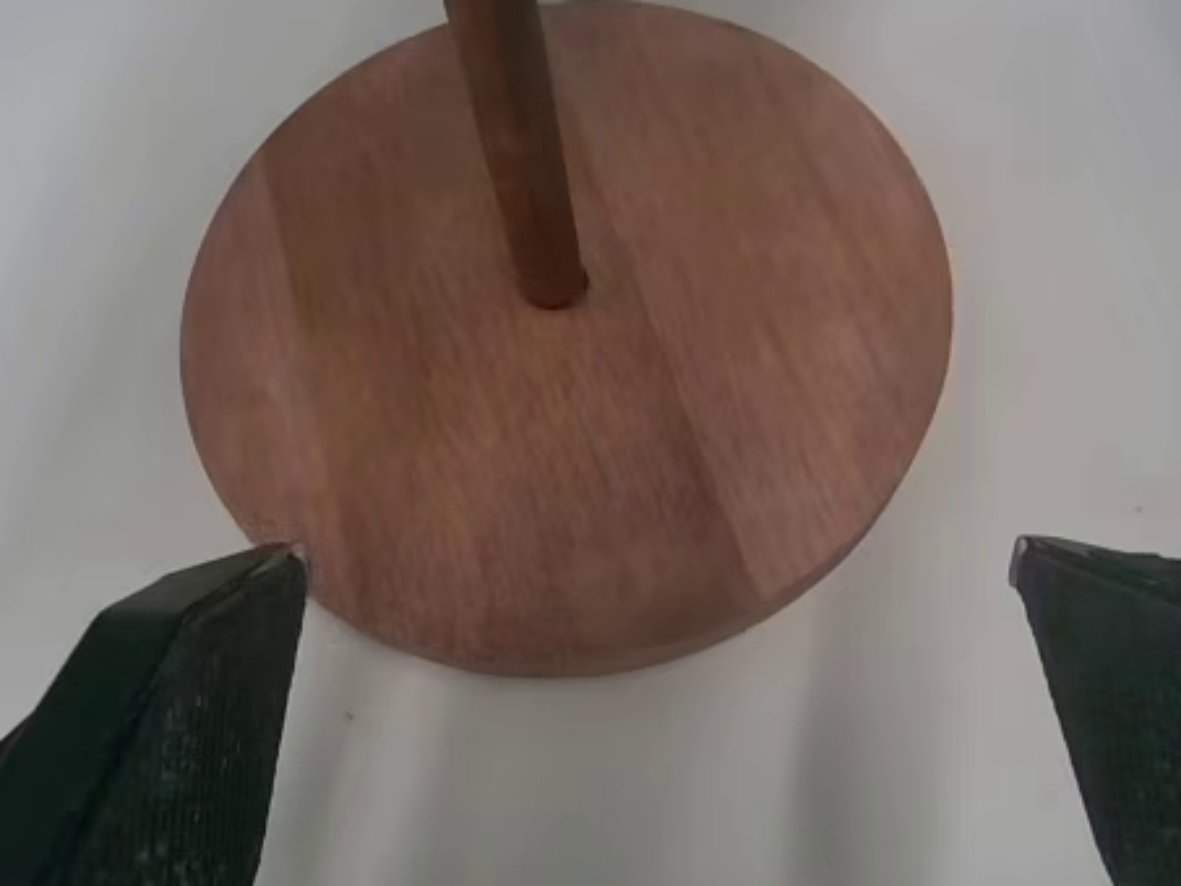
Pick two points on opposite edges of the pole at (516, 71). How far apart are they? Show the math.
Actual size ≈ 1.1 cm
Opposite edges: (467, 85), (547, 63)
Size in the image = sqrt((547 - 467)^2 + (85 - 63)^2) = 83 px
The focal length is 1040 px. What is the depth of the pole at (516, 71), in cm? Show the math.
Distance from the camera = focal length * actual size / size in the image = 1040 * 1.1 / 83 = 13.8 cm
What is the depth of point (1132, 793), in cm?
8.2
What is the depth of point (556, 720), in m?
0.169
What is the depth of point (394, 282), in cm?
19.2
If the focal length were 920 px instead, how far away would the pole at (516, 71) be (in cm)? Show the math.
Distance from the camera = focal length * actual size / size in the image = 920 * 1.1 / 83 = 12.2 cm
